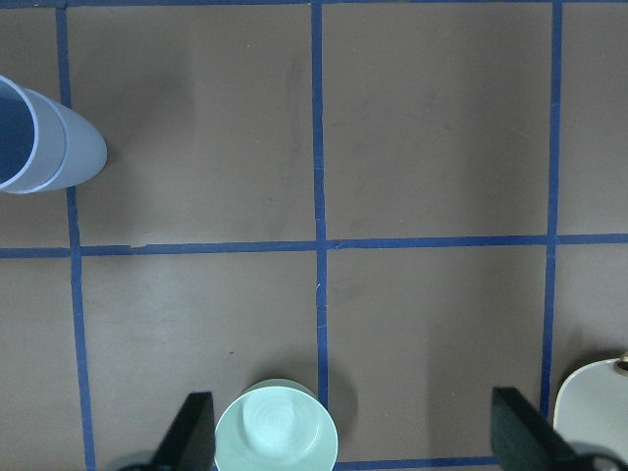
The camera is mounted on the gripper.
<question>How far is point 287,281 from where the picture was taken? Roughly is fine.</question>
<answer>approx. 18 in</answer>
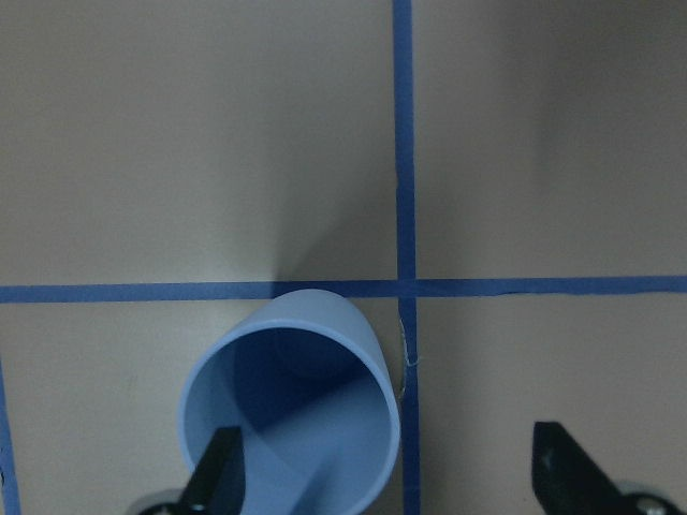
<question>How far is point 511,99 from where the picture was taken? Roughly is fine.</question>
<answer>approx. 10 in</answer>
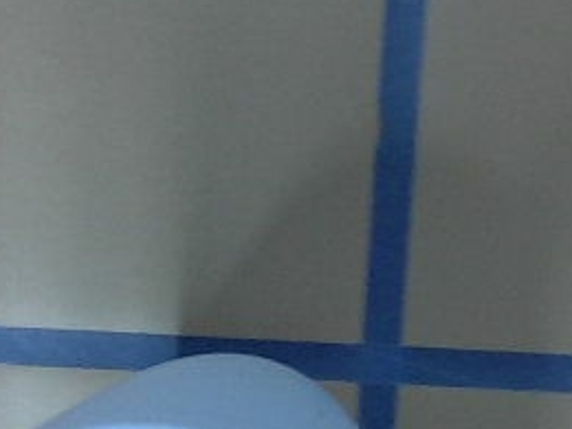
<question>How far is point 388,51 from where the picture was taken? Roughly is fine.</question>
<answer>approx. 9 in</answer>
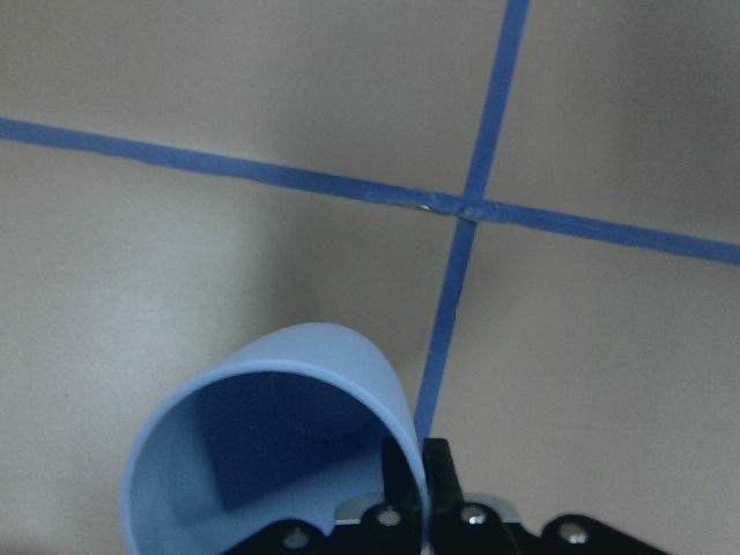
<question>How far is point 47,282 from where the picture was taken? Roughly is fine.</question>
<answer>approx. 10 in</answer>
